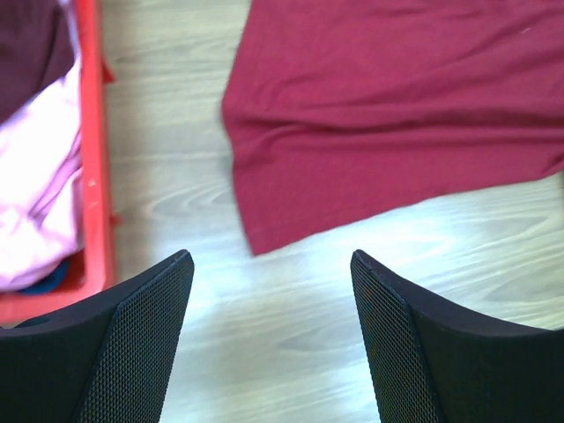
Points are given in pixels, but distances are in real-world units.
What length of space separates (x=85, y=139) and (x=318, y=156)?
0.210 m

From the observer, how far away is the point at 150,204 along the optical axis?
1.076ft

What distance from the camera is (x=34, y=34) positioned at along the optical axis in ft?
0.806

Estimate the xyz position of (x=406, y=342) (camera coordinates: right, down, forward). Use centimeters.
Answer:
(3.0, 3.1, 8.5)

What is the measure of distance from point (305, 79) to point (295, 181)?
0.119 m

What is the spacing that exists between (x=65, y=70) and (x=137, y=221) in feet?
0.443

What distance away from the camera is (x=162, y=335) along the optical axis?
0.115m

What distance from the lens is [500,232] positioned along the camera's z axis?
0.366 meters

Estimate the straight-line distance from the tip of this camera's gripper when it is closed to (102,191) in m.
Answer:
0.167

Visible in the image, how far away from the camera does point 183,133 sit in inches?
13.72

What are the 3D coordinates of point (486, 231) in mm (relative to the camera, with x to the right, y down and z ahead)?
(215, 17, 364)

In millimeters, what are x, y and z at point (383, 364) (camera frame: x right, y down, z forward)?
(30, 46, 105)

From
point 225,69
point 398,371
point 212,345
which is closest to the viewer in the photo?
point 398,371

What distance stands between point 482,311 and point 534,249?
0.094 m

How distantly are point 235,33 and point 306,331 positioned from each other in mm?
326

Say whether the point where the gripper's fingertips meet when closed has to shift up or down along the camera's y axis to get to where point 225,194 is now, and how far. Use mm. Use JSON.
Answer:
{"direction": "up", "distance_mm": 40}

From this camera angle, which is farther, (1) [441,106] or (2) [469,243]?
(1) [441,106]

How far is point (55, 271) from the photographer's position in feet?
0.899

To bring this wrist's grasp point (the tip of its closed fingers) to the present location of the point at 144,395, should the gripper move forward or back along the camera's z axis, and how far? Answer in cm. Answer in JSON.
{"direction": "back", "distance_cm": 4.9}

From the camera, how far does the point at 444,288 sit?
34.4 cm

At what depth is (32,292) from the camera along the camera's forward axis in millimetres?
264

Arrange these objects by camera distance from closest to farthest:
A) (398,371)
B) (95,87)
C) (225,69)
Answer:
(398,371)
(95,87)
(225,69)

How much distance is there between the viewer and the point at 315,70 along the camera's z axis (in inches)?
14.98

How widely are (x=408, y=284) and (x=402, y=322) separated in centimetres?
2.0

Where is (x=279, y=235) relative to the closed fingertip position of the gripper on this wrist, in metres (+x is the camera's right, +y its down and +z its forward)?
(0.002, 0.001, 0.185)

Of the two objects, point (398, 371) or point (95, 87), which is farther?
point (95, 87)

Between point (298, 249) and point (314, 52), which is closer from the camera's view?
point (298, 249)
